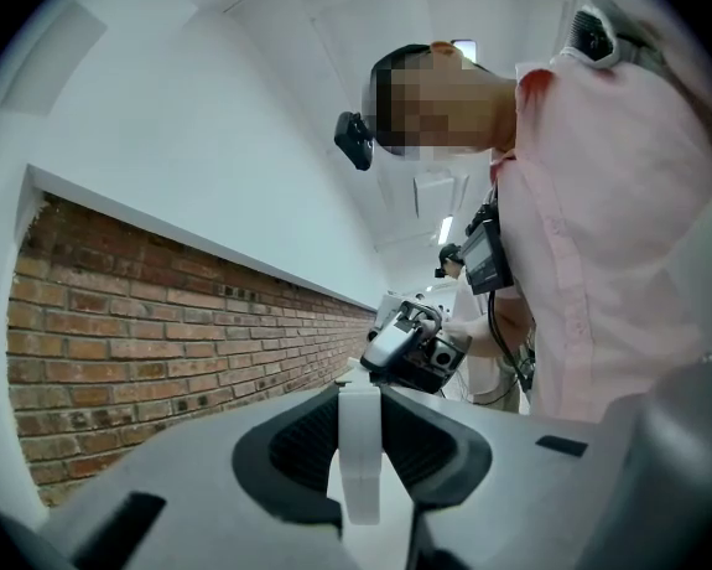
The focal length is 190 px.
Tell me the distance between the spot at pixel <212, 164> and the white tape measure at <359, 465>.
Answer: 0.88 m
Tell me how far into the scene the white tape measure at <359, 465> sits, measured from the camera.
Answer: 0.08 m
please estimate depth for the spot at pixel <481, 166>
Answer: 2.13 m
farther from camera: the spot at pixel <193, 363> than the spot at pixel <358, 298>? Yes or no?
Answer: no
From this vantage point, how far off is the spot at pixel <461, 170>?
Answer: 2.24 m
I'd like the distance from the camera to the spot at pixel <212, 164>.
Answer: 0.52 m
